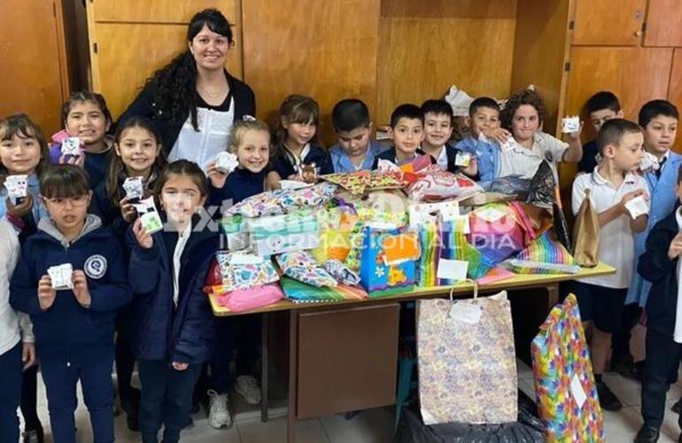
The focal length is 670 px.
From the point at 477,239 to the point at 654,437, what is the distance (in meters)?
1.17

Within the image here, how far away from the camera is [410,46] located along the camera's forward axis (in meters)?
3.81

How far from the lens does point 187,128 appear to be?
114 inches

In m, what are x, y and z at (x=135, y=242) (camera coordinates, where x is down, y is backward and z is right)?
(0.07, -2.29, -0.70)

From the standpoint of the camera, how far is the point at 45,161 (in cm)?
250

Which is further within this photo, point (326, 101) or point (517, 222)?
point (326, 101)

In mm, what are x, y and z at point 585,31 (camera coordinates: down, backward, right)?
(-982, -3484, 1266)

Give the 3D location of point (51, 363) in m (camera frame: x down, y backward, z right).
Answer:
(0.48, -2.29, -0.98)

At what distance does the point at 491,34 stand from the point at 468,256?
190cm

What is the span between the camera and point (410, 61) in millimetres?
3828

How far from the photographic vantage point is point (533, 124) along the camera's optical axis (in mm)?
3344

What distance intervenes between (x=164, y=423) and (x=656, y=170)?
243 centimetres

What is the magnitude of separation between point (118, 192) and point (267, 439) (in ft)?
3.89

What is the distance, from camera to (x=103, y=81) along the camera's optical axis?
2.97 metres

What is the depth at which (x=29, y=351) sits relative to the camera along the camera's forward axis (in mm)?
2348

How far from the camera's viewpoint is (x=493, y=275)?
252cm

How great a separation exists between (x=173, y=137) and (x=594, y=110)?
2140 millimetres

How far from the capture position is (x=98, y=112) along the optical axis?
272cm

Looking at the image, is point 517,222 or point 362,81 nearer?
point 517,222

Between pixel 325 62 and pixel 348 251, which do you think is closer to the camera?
pixel 348 251

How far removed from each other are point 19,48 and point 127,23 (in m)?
0.59
